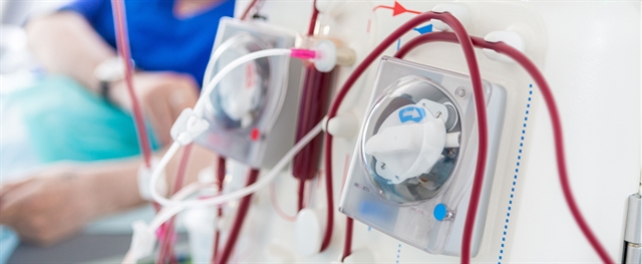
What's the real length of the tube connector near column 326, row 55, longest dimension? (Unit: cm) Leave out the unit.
6.0

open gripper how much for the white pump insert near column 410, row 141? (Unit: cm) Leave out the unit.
5.3

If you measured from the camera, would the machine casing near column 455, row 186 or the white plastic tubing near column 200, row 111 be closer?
machine casing

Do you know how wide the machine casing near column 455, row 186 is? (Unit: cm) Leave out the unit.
11.0

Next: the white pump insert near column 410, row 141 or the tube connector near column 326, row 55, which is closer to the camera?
white pump insert

